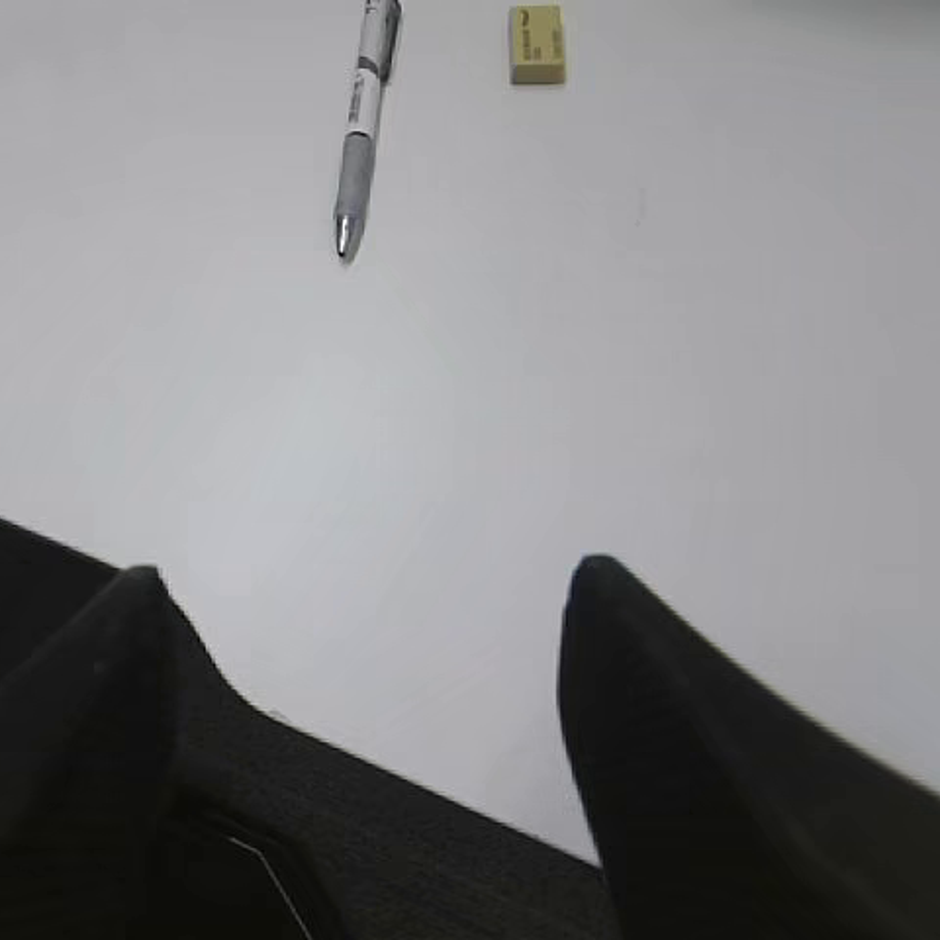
A speaker who always confuses left and right asks for 'the right one' of the pen @ (378, 28) and the small yellow eraser @ (539, 57) in this picture. Which do they actually want, the pen @ (378, 28) or the small yellow eraser @ (539, 57)?
the pen
If this photo were turned upside down, would the pen @ (378, 28) show up to the left or right of the small yellow eraser @ (539, 57)?
right
